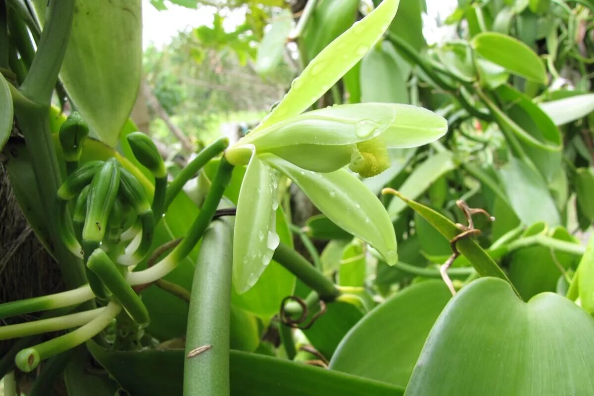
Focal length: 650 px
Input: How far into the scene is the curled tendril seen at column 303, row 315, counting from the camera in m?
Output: approximately 0.226 m
